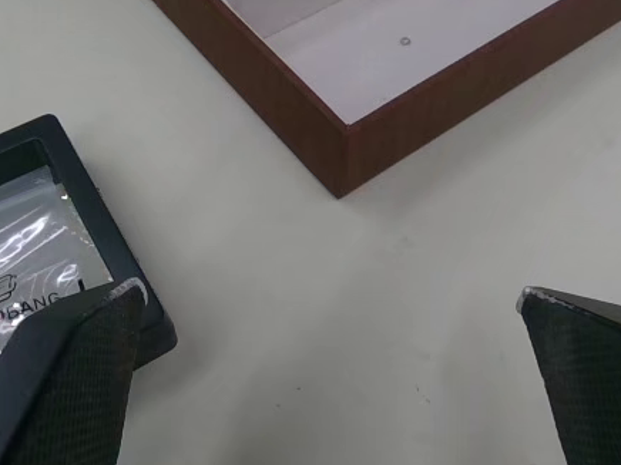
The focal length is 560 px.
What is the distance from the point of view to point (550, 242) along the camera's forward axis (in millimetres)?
152

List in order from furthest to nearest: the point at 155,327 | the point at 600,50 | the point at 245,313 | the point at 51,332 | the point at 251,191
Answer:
the point at 600,50 → the point at 251,191 → the point at 245,313 → the point at 155,327 → the point at 51,332

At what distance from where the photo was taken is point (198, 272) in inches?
5.58

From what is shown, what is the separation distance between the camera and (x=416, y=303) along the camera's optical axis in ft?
0.46

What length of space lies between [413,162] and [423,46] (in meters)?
0.04

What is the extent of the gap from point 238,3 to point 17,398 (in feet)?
0.44

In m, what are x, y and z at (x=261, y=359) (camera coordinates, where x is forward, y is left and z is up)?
(0.131, 0.012, -0.030)

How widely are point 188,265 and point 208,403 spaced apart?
0.04 metres

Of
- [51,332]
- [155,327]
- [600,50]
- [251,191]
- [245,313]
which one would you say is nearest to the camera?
[51,332]

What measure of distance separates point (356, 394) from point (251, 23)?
0.370ft

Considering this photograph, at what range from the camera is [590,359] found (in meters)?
0.08

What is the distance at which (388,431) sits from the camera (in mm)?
124

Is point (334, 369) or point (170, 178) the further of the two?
point (170, 178)

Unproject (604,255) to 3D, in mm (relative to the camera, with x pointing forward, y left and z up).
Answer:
(151, -79, -6)

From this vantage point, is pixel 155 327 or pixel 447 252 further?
pixel 447 252

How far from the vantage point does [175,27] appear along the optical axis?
18.9cm

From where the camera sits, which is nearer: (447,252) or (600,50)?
(447,252)

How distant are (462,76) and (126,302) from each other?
3.97 inches

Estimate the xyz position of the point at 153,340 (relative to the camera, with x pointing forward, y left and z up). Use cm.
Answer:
(11.7, 3.4, -2.3)

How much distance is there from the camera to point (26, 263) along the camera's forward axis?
134 mm

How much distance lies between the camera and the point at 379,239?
5.94 inches

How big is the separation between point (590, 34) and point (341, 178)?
10.6cm

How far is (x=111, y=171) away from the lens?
15.9 centimetres
